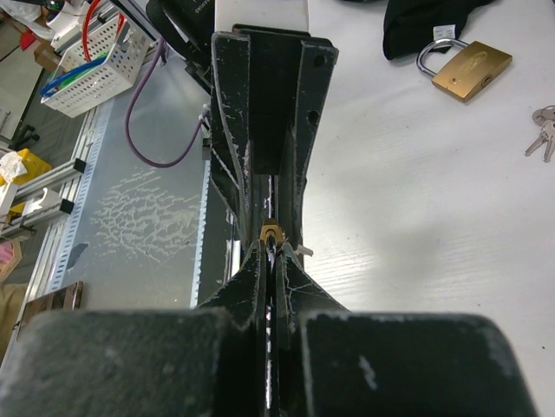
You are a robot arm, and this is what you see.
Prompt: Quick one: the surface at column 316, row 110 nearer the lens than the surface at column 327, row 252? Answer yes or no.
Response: yes

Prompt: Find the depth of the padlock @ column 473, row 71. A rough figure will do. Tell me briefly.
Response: 0.38 m from the camera.

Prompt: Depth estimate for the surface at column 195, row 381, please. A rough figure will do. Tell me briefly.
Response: Close to 0.03 m.

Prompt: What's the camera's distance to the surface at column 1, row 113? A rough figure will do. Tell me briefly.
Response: About 3.73 m from the camera.

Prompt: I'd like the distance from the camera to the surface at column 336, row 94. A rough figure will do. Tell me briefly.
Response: It's roughly 0.49 m from the lens.

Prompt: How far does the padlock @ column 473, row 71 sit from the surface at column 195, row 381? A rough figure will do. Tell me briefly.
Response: Roughly 0.45 m.

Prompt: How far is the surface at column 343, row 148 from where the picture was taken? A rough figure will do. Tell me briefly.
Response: Roughly 0.45 m.

